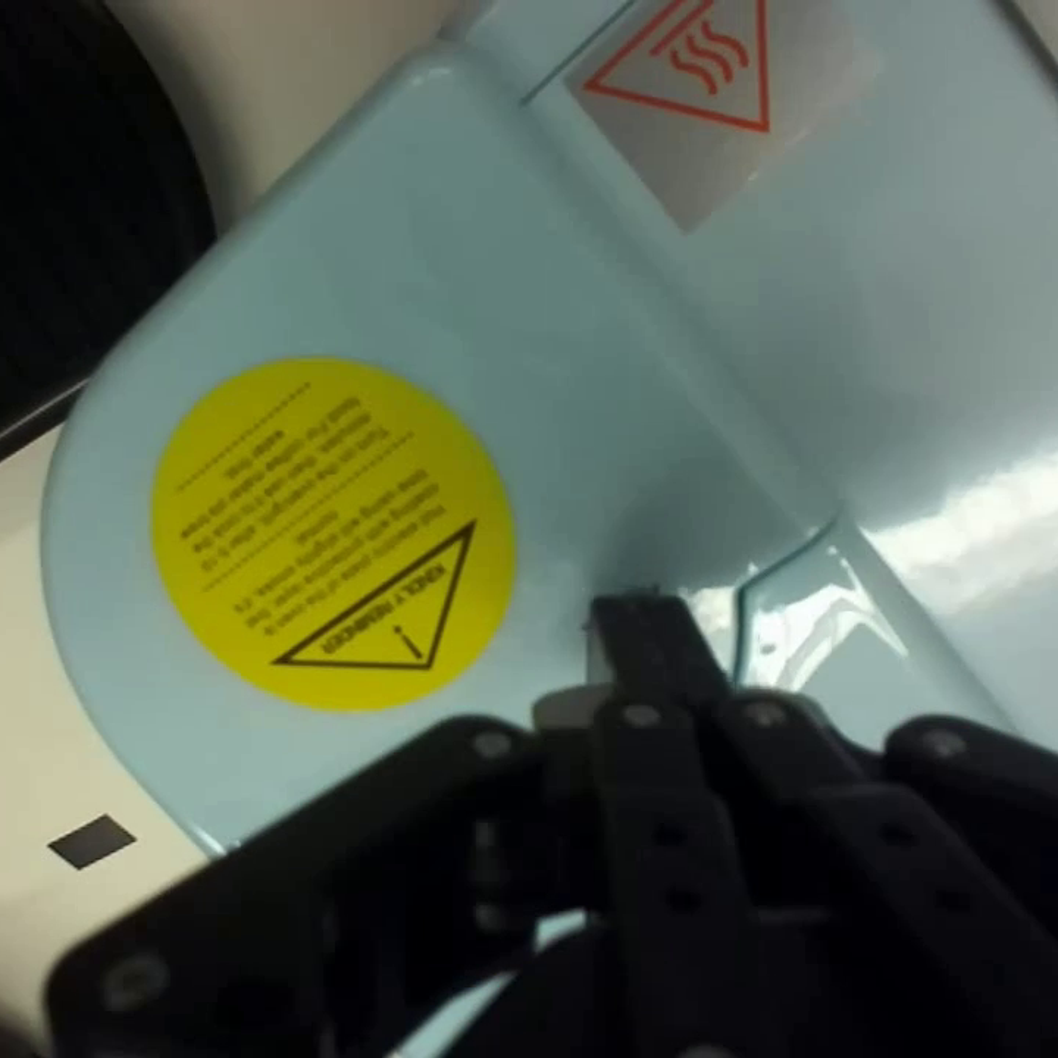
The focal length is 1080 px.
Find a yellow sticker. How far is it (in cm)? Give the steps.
Position in the image: (334, 526)
Edges: (153, 534), (512, 534)
Span in the image = 512 - 153 = 359 px
Physical span ≈ 6.4 cm
Depth = focal length × physical span / span in the image = 1080 × 6.4 / 359 = 19.3 cm
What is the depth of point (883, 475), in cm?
17.1
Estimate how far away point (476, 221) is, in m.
0.16
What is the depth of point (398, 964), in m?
0.11
